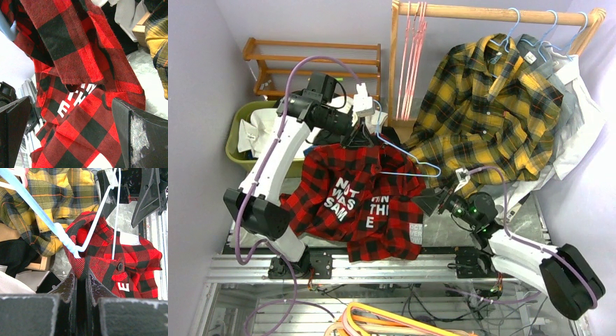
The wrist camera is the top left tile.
Question: Please determine whether the shirt at 80,116 is closer to the camera than the point at 144,150. Yes or no?
Answer: no

Question: Please identify which of the point at 22,40 and the point at 127,23 is nearest the camera.
Answer: the point at 22,40

Question: Pick the nearer of the point at 62,28 and the point at 8,41.
Answer: the point at 62,28

